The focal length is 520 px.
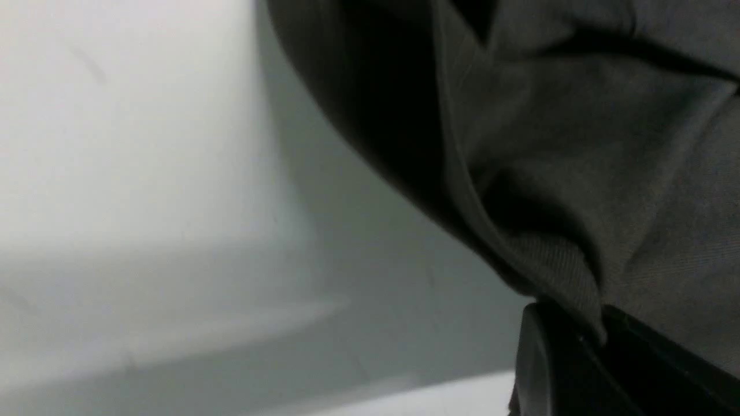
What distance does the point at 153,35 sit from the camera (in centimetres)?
16.3

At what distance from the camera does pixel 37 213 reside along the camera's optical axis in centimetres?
16.3

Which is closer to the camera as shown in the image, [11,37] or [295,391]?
[11,37]

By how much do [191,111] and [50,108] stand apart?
4.0cm

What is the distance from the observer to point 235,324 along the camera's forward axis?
18.9 centimetres

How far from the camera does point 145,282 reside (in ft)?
0.58

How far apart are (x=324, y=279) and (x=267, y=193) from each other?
39 millimetres

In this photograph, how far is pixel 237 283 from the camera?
186 mm

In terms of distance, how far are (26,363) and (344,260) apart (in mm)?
110

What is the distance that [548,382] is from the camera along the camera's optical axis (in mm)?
89

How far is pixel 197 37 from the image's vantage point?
0.17 metres

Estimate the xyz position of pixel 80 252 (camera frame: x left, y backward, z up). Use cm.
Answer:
(9.4, -17.0, -1.2)

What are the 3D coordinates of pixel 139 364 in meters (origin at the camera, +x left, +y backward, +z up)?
(0.081, -0.182, -0.052)

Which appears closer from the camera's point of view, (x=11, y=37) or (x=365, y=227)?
(x=11, y=37)

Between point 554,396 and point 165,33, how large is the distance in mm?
150

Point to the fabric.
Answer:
(577, 173)

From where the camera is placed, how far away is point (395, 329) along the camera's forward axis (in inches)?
8.24
